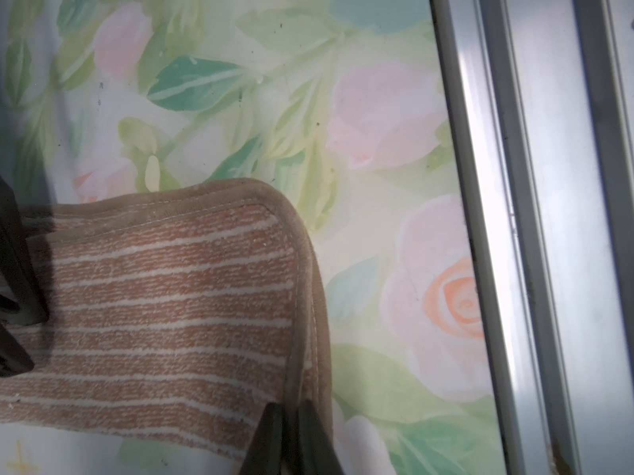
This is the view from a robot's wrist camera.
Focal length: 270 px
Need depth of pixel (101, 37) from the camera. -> Around 138 millimetres.
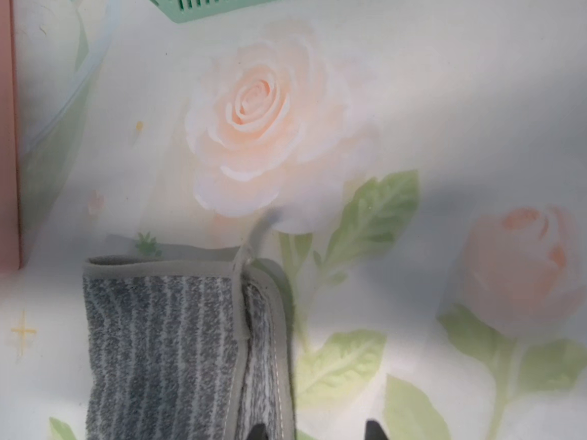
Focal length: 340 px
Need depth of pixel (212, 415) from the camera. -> Around 182 millimetres.
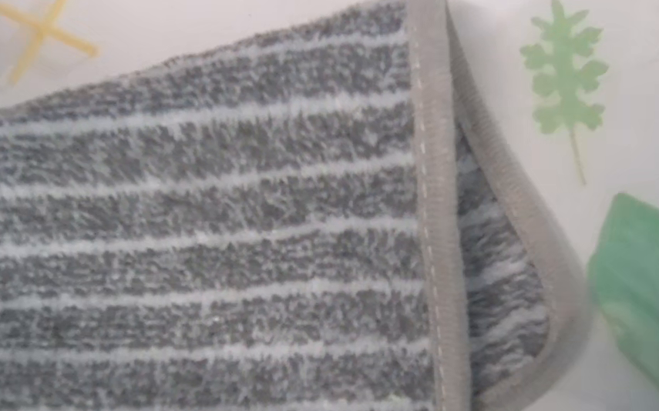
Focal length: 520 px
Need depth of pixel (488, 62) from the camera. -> Around 142 millimetres.
